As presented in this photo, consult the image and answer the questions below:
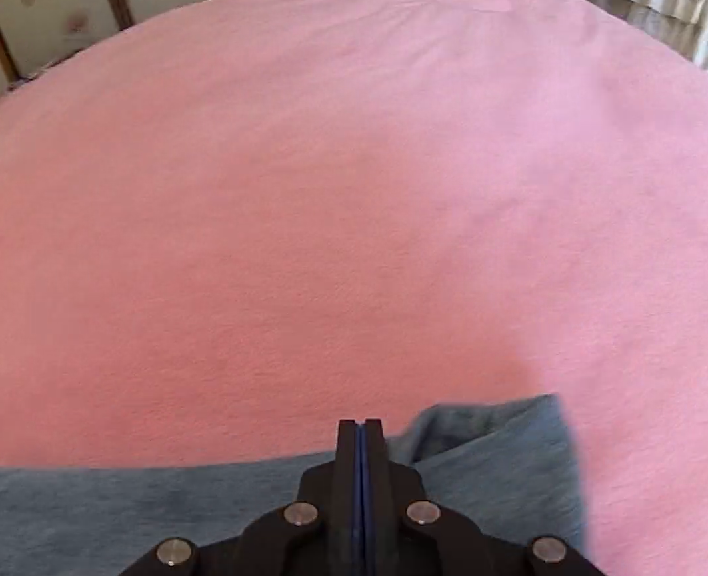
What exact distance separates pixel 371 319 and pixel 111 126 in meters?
0.37

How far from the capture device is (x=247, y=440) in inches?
4.74

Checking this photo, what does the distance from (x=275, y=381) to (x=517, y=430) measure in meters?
0.08

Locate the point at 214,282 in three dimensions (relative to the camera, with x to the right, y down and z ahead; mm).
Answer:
(-60, -3, 168)

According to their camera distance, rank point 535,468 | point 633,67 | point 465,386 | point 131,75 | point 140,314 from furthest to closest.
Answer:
point 131,75 > point 633,67 > point 140,314 > point 465,386 > point 535,468

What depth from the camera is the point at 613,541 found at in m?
0.08

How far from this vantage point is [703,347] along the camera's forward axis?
0.362ft

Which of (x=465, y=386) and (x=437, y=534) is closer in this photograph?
(x=437, y=534)

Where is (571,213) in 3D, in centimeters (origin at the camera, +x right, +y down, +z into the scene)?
(10.0, -3.6, 16.6)

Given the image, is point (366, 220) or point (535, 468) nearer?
point (535, 468)

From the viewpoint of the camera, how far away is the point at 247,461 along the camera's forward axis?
11.5 cm

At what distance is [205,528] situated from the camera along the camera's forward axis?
9.9cm

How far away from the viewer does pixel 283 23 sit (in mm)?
488

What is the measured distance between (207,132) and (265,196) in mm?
114

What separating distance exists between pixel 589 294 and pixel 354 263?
95 mm

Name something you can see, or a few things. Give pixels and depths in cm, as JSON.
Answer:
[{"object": "jeans", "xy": [56, 524], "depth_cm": 9.8}]

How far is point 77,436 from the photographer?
0.13m

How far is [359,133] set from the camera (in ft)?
0.77
